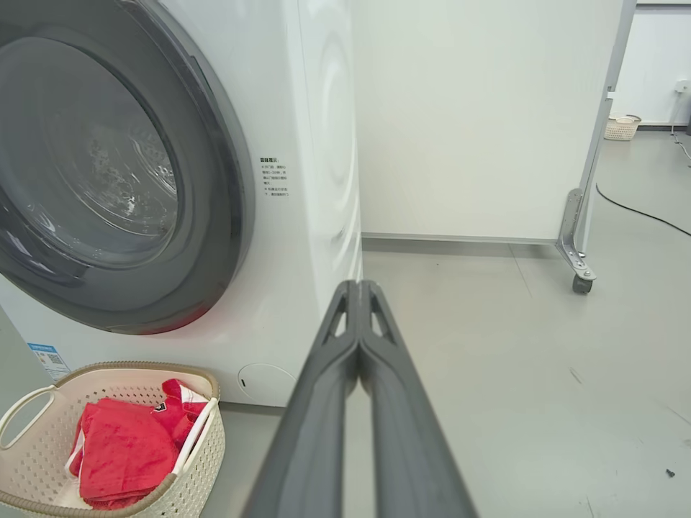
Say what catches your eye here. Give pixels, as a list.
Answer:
- small basket (621,128)

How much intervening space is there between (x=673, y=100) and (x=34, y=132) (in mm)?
3353

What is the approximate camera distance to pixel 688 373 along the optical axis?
0.64 m

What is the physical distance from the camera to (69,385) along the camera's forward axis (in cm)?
53.6

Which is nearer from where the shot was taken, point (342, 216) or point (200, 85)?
point (200, 85)

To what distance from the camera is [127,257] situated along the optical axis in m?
0.47

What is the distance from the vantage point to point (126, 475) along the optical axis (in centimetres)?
43.7

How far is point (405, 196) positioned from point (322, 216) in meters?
0.57

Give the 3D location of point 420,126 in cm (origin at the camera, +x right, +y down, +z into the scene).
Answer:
(17.9, -31.8, 85.9)

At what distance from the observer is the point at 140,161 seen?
0.42 meters

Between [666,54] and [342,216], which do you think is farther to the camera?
[666,54]

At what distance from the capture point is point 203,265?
404mm

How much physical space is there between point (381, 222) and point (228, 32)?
2.435 feet

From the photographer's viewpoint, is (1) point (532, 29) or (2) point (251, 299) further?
(1) point (532, 29)

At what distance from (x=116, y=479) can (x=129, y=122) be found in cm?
43.5

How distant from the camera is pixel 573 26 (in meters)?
0.63

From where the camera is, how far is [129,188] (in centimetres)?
44.9

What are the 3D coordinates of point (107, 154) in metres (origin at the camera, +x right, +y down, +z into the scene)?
(-0.295, -0.129, 0.430)
